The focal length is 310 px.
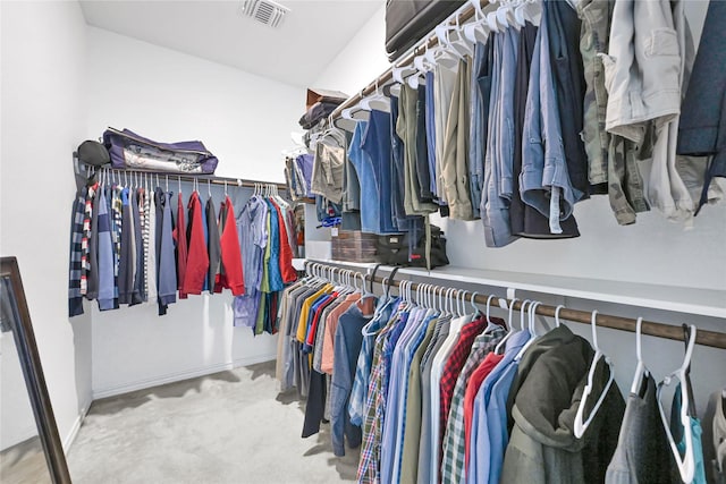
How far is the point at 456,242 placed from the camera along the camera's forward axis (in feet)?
5.64

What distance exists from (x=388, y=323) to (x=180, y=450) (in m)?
1.60

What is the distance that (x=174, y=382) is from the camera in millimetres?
2725

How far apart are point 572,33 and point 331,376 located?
64.5 inches

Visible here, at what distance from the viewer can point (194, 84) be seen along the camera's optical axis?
9.27ft

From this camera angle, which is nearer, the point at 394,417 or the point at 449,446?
the point at 449,446

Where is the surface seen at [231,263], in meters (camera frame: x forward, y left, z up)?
(2.51, 1.08, -0.18)

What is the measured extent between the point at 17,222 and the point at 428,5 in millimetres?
1924

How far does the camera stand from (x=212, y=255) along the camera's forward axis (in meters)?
2.44

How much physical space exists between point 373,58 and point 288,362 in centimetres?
228

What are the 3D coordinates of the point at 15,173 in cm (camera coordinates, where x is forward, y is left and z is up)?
(130, 148, 29)

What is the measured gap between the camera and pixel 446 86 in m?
1.11

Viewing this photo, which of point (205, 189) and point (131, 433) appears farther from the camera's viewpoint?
point (205, 189)

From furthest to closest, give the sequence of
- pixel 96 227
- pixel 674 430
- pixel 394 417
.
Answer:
1. pixel 96 227
2. pixel 394 417
3. pixel 674 430

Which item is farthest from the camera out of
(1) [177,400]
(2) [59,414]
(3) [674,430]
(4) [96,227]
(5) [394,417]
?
(1) [177,400]

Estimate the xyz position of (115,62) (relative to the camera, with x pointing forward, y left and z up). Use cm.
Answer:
(251, 203, 147)

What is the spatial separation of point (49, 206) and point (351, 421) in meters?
1.91

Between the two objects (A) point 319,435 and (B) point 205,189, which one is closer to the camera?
(A) point 319,435

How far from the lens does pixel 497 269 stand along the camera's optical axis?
4.95ft

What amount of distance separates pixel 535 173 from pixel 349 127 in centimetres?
144

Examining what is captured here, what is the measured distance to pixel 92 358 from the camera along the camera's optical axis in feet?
7.97

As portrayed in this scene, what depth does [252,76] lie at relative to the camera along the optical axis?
10.2 feet

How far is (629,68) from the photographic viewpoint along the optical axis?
24.2 inches
